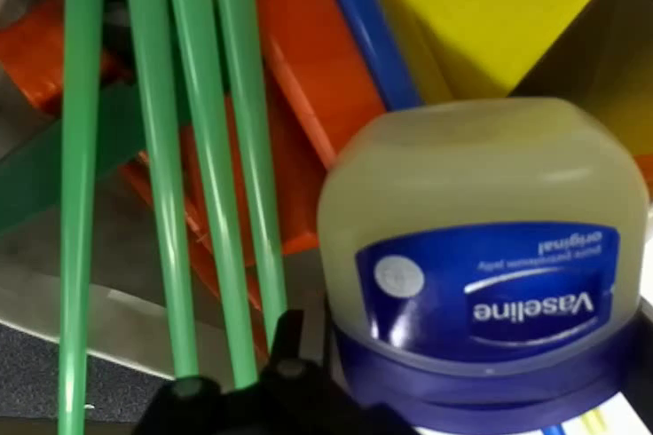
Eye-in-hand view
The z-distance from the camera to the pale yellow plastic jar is 120mm.
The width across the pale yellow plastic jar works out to 69mm.
